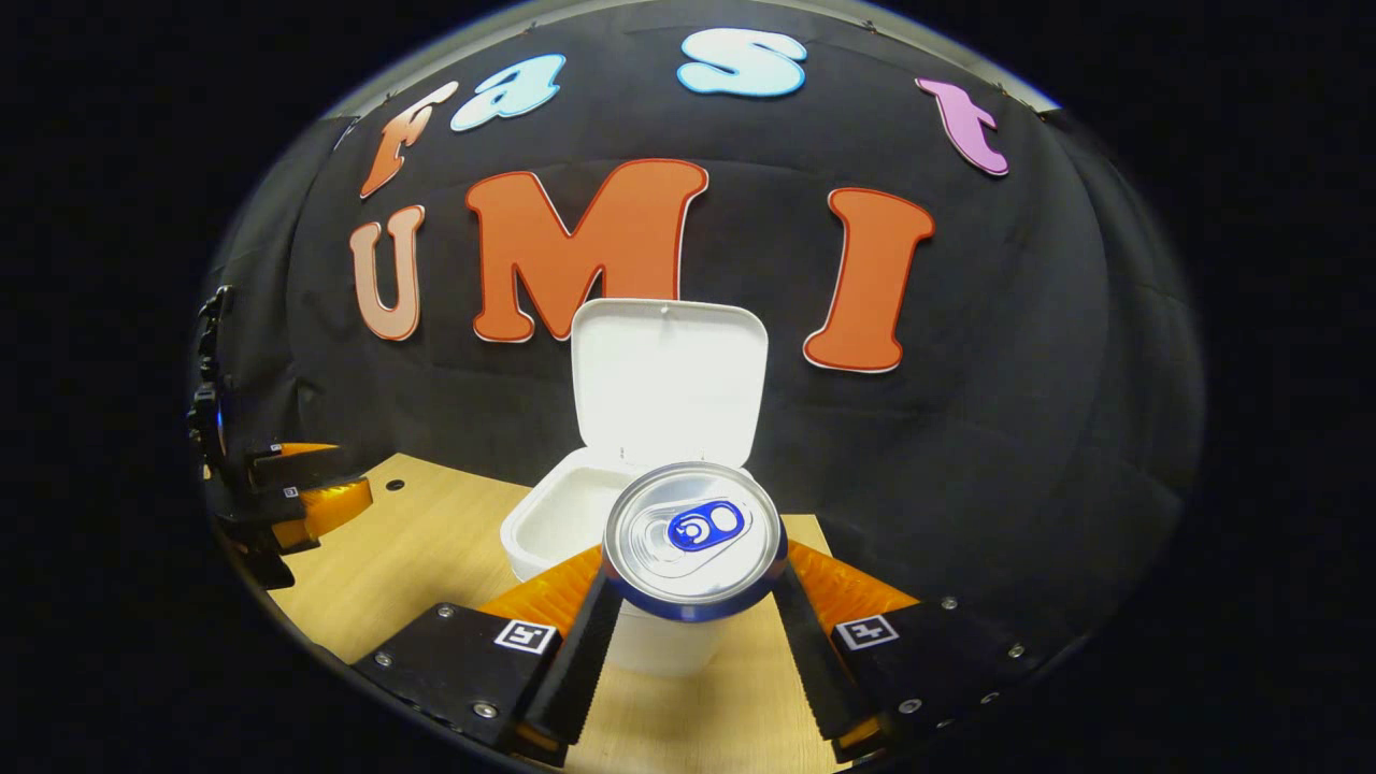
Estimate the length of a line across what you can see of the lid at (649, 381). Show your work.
Real span ~ 19.3 cm
Opposite edges: (573, 380), (762, 384)
Span in the image = sqrt((762 - 573)**2 + (384 - 380)**2) = 189 px
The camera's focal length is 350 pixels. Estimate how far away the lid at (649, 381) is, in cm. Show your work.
Distance from the camera = focal length * real span / span in the image = 350 * 19.3 / 189 = 35.7 cm
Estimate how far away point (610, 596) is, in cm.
10.8
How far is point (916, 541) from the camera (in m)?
0.528
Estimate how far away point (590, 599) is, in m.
0.094
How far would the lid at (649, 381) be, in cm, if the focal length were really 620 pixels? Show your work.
Distance from the camera = focal length * real span / span in the image = 620 * 19.3 / 189 = 63.3 cm
